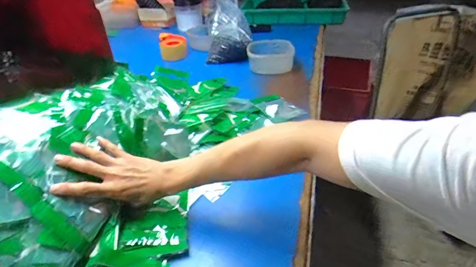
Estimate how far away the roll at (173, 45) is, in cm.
119.1
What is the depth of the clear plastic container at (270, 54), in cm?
102.3
